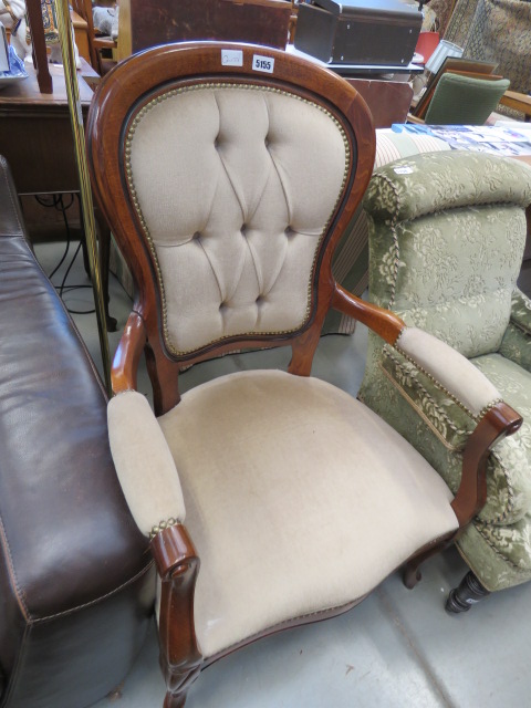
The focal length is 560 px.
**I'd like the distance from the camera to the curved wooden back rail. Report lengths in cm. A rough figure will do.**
roughly 88 centimetres

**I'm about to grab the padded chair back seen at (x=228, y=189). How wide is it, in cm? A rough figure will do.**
roughly 51 centimetres

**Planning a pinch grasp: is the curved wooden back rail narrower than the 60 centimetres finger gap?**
yes

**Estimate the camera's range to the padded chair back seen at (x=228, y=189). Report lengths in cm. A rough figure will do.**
roughly 95 centimetres

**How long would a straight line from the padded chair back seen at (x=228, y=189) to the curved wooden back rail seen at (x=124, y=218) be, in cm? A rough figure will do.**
roughly 19 centimetres

